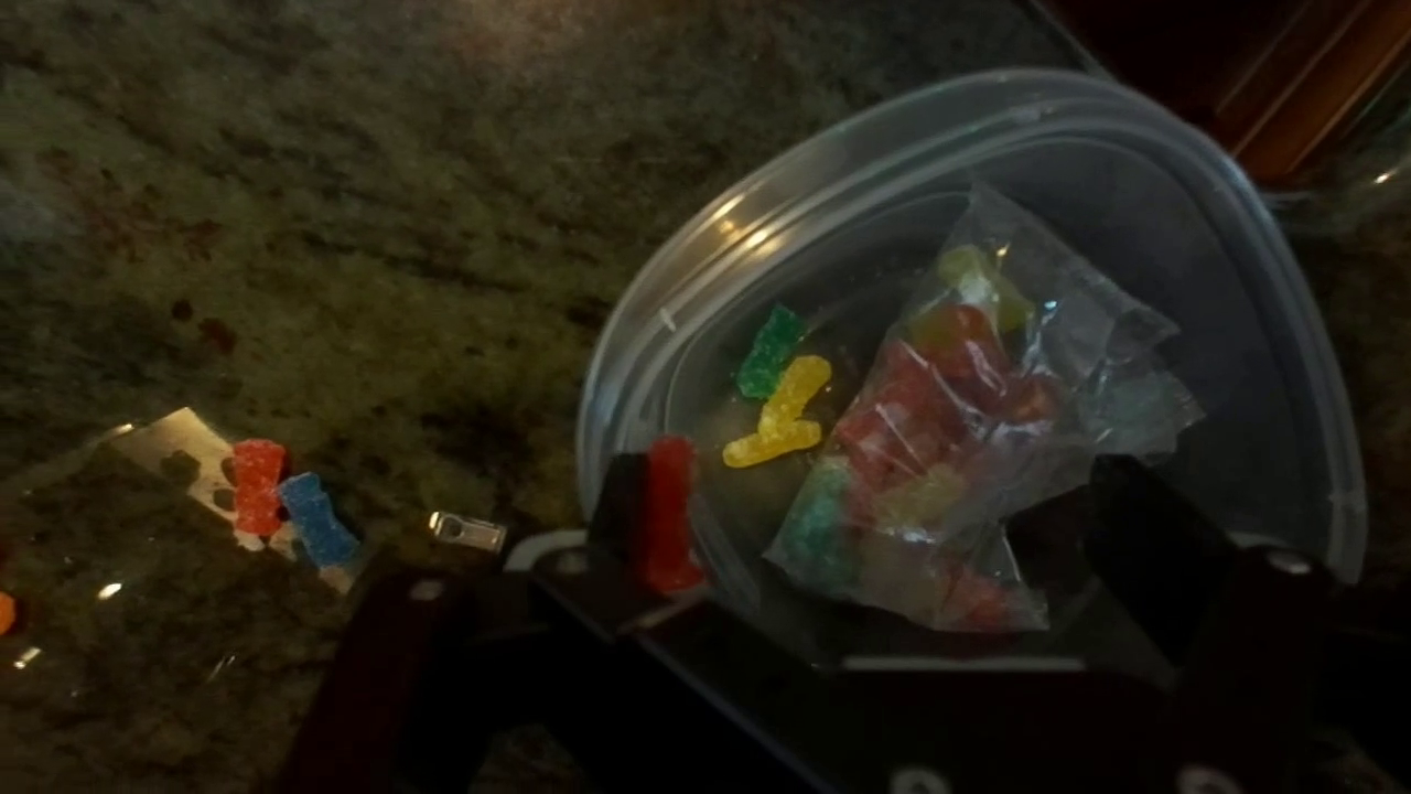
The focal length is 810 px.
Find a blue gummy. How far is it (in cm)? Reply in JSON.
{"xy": [319, 518], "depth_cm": 24.0}
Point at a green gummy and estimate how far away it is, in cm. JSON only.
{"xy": [772, 350], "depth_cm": 23.4}
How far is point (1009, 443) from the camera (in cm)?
20.6
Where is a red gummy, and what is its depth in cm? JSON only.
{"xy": [257, 491], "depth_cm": 23.6}
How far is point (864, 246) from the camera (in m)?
0.224
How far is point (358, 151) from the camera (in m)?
0.223
